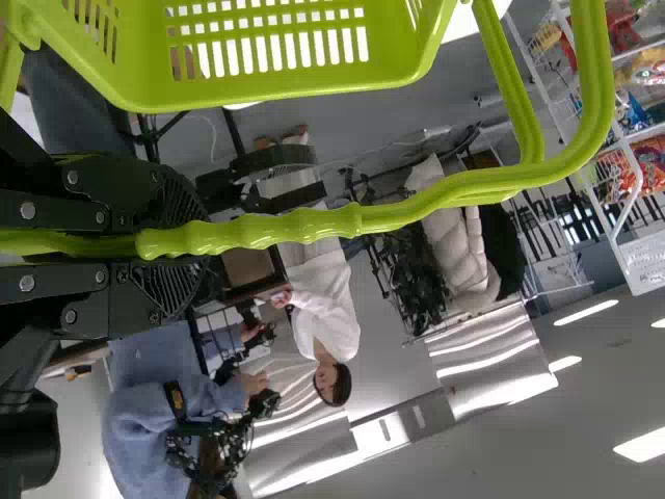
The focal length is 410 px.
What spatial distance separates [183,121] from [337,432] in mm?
3694

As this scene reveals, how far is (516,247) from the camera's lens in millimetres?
3214

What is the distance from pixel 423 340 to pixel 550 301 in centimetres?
585.3

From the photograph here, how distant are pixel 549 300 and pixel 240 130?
26.202 ft

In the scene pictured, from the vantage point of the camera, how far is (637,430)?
3.033m

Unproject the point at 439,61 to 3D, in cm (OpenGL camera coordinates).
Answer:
(62.0, 106.2, -234.5)

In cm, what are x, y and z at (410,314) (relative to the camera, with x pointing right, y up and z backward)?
(64.2, -55.8, -330.8)

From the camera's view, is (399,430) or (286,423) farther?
(286,423)

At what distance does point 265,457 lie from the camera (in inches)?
173.19

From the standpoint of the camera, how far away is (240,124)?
223.3cm

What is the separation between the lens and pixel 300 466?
4.376 meters

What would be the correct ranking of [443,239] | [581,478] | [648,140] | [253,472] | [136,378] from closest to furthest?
[136,378] < [648,140] < [581,478] < [443,239] < [253,472]

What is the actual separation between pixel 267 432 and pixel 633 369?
12.912 feet

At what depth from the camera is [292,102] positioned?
7.279 ft

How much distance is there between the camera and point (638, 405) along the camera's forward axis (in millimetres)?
3398

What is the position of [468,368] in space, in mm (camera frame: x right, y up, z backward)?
(1232, -1112, -3675)

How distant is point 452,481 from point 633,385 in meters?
2.175

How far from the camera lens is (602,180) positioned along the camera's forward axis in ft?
4.976

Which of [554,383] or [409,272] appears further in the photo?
[554,383]

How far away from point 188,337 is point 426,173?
104.06 inches

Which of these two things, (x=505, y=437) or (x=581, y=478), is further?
(x=505, y=437)

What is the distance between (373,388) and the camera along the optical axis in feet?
12.132

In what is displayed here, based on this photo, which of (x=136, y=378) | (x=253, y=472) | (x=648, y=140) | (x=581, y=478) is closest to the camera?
(x=136, y=378)
